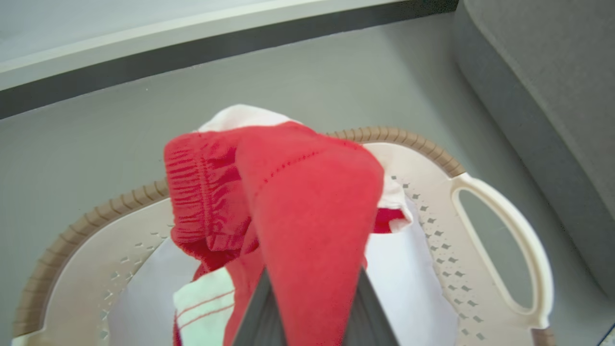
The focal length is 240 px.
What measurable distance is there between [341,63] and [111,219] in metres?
0.378

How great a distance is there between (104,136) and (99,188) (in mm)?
73

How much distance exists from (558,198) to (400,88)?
274 millimetres

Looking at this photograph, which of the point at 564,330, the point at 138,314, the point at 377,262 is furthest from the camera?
the point at 564,330

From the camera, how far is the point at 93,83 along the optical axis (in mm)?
313

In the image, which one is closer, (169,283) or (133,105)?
(169,283)

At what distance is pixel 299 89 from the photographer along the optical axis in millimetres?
362

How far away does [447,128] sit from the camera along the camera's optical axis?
373 millimetres

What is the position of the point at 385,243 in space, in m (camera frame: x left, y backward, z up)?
(-0.079, -0.239, -0.062)

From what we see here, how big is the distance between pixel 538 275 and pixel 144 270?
0.921 ft

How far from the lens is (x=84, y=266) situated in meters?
0.144

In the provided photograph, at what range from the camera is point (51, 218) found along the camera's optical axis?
25.8 centimetres

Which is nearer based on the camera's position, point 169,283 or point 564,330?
point 169,283

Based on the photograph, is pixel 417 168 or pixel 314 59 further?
pixel 314 59

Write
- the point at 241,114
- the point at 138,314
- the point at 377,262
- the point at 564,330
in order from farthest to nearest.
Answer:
the point at 564,330, the point at 377,262, the point at 138,314, the point at 241,114

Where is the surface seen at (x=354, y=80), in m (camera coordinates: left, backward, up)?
(-0.076, -0.381, 0.168)

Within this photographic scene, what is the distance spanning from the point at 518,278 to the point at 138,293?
0.432 m

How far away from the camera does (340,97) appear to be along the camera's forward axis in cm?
36.7

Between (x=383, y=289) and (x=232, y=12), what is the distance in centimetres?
38.9

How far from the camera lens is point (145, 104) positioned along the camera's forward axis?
32.2 centimetres

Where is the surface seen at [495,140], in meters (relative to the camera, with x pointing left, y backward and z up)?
(-0.302, -0.370, 0.070)

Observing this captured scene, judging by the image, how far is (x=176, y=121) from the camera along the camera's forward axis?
0.319 m

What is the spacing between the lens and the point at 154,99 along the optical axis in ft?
1.070
